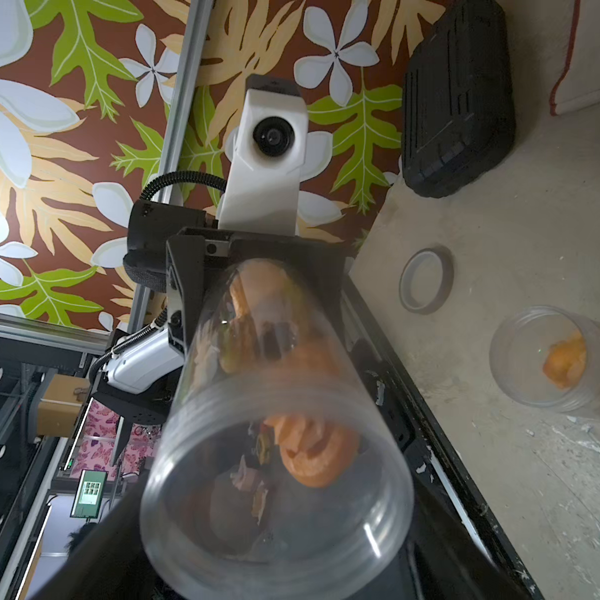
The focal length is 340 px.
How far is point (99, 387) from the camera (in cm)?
43.2
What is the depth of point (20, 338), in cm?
71.3
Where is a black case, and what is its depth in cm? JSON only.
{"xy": [456, 92], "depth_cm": 42.7}
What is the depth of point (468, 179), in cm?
45.4
